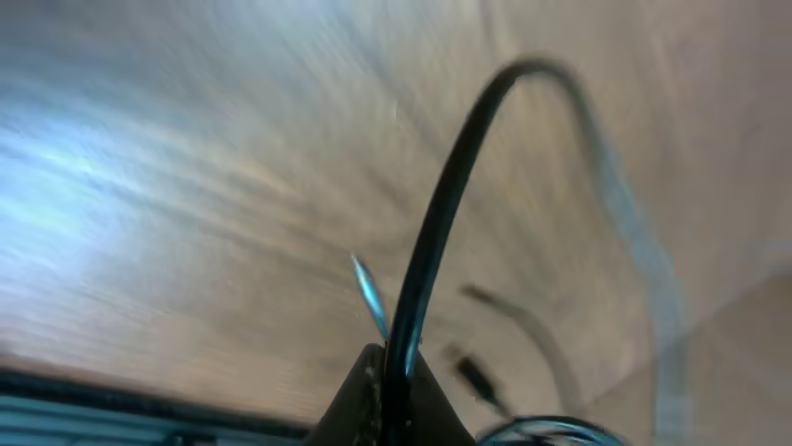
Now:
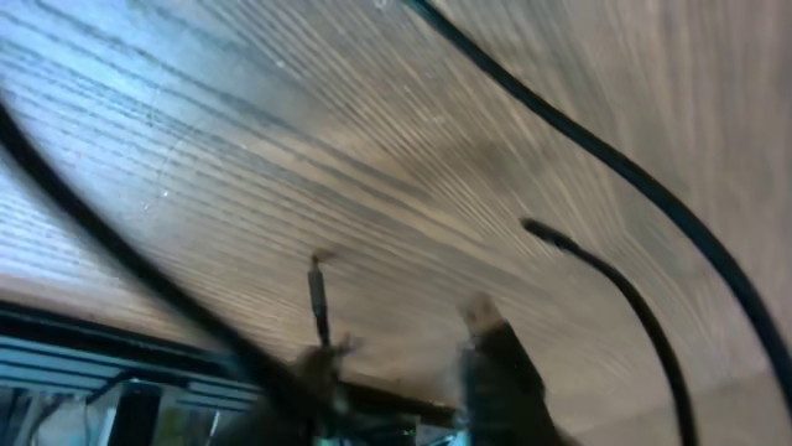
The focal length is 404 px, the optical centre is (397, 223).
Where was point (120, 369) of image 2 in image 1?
[168, 429]
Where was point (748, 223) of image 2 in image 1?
[581, 267]
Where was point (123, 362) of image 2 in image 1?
[172, 424]
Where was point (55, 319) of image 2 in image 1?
[123, 394]
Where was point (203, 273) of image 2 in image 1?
[245, 342]
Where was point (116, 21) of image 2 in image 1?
[247, 200]
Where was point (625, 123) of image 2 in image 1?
[500, 220]
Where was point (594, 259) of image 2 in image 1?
[497, 301]
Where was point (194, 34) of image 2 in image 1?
[284, 202]
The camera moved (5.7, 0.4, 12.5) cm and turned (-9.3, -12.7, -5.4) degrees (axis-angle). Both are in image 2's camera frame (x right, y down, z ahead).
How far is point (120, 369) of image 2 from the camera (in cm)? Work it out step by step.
Match in image 1: (168, 429)
Lens distortion: small
With the camera's turn undone = (168, 429) rotated by (9.3, 12.7, 5.4) degrees = (272, 323)
Shift in x = 272 - 120 = 152 px
Pixels from centre = 272 - 397 = -125 px
Depth = (focal length * move right - pixels from centre * move ahead) / shift = (404 * 5.7 - (-125) * 12.5) / 152 = (2302.8 - (-1562.5)) / 152 = 3865.3 / 152 = 25.4 cm
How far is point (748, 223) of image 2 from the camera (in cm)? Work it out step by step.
Match in image 1: (581, 267)
Lens distortion: small
With the camera's turn undone = (581, 267) rotated by (9.3, 12.7, 5.4) degrees = (698, 227)
Shift in x = 698 - 748 = -50 px
Pixels from centre = 698 - 397 = 301 px
Depth = (focal length * move right - pixels from centre * move ahead) / shift = (404 * 5.7 - 301 * 12.5) / (-50) = (2302.8 - 3762.5) / (-50) = -1459.7 / (-50) = 29.2 cm
